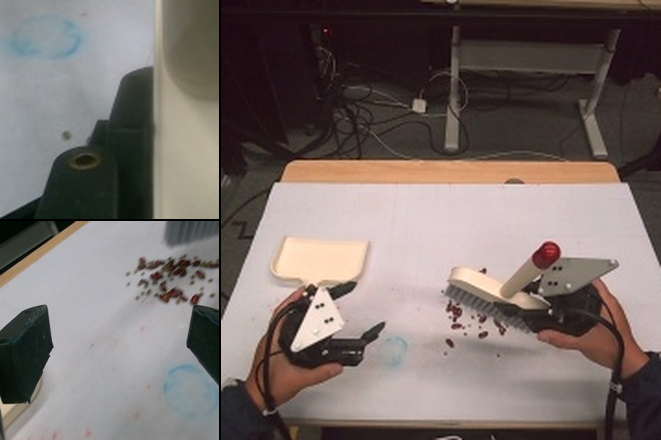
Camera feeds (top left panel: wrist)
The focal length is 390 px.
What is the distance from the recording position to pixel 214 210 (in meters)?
0.074

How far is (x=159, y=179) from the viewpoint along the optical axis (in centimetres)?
8.0

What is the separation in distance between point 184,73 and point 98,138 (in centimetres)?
2.5

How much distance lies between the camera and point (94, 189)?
6.7cm

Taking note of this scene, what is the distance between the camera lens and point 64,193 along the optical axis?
0.067 metres

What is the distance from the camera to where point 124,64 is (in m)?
0.274

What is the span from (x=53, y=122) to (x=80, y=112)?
17 millimetres

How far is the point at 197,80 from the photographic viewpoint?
8.8 centimetres

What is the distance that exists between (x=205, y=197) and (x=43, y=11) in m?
0.257

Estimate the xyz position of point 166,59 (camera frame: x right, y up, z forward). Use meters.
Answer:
(0.014, 0.012, 0.093)

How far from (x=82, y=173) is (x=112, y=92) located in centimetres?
19.0

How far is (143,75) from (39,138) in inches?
5.77

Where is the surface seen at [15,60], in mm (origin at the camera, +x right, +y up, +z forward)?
(-63, 34, 276)

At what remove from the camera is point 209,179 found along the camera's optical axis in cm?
7.8

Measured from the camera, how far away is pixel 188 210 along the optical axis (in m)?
0.075

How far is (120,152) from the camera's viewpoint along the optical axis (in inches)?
3.17

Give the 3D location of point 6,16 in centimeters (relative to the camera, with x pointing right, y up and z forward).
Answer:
(-7.6, 7.0, 30.1)

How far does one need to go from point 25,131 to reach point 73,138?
0.095 feet
